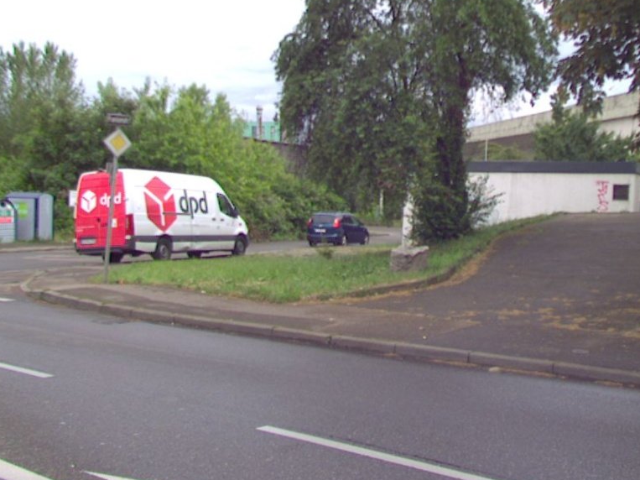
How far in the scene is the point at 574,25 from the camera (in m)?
8.41

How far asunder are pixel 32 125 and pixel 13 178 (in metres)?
5.20

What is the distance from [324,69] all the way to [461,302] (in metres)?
7.80

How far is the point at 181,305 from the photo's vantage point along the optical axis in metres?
13.3

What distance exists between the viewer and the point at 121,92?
39985mm

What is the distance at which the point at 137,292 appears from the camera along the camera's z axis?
1489 centimetres

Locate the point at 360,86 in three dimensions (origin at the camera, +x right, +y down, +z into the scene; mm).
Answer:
(798, -2907, 16124)

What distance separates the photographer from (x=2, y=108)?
42.5 metres

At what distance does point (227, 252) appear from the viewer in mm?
27504

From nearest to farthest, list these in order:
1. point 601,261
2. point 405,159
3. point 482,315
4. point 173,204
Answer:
point 482,315
point 601,261
point 405,159
point 173,204

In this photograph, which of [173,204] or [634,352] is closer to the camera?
[634,352]

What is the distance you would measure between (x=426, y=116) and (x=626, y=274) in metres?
5.14

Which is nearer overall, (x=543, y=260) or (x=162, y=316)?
(x=162, y=316)

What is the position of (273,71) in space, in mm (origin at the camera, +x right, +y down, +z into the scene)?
(-982, -3573, 18242)

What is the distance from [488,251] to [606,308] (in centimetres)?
496

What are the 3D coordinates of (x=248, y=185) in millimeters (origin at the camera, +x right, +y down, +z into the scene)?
(-3379, -2622, 40754)

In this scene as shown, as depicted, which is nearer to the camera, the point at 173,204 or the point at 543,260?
the point at 543,260

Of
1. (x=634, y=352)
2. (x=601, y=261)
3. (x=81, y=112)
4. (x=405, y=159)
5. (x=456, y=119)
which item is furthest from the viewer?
(x=81, y=112)

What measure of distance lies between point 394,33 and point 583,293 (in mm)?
8518

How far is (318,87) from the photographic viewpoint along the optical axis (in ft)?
59.2

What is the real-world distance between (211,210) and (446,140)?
34.4 feet

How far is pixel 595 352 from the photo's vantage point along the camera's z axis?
8753 mm

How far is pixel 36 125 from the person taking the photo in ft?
126
